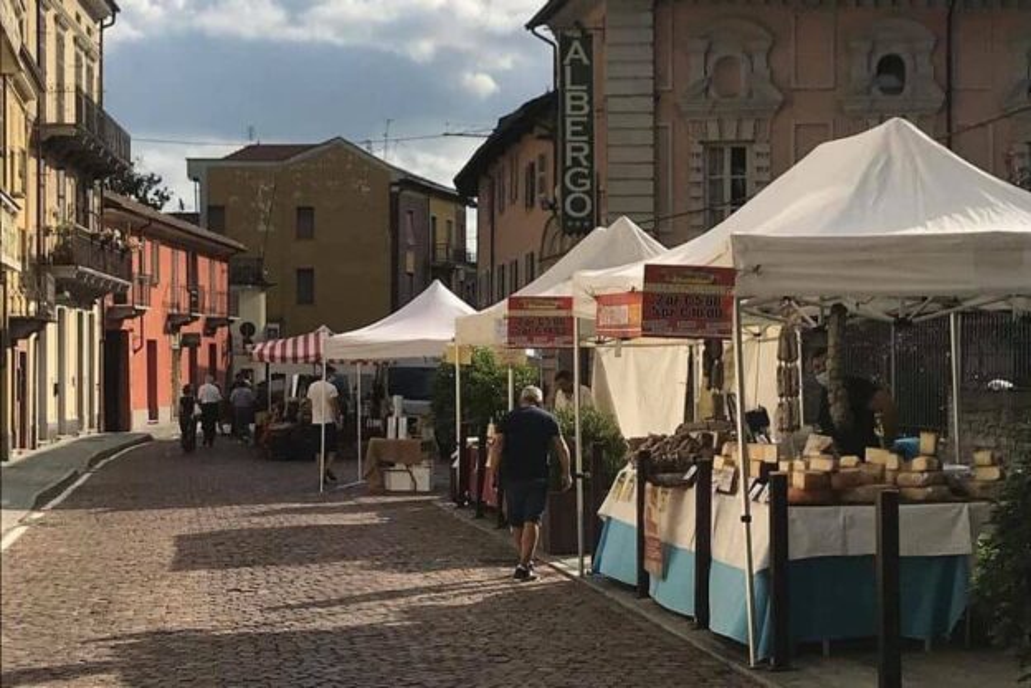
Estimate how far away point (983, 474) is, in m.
9.469
